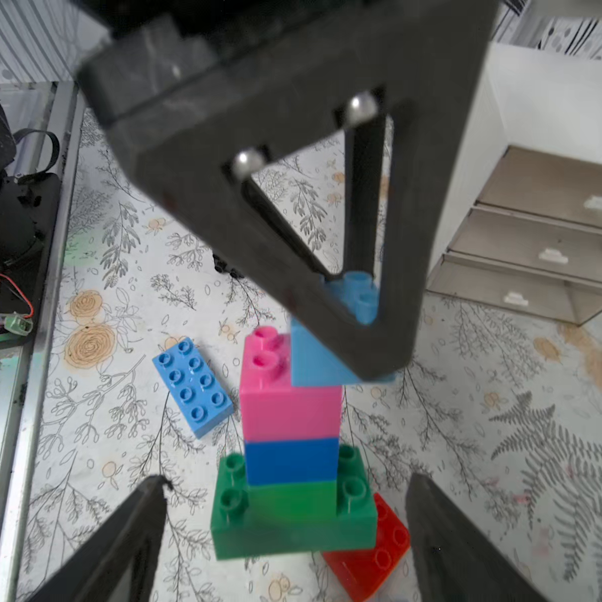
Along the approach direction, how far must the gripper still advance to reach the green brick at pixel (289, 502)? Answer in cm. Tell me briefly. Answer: 1.7 cm in the pointing direction.
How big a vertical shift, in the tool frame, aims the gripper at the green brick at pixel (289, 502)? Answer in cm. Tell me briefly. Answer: Roughly 2.8 cm down.
